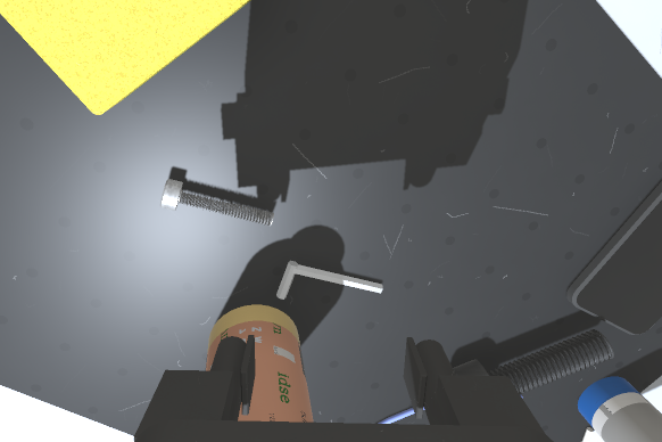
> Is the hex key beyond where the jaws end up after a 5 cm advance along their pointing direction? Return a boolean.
true
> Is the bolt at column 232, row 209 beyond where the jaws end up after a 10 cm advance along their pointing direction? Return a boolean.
false
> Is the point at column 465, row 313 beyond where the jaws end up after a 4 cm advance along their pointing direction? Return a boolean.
true
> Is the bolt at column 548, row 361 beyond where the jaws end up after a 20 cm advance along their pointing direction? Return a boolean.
false
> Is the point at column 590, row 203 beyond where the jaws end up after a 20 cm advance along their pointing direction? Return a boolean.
false
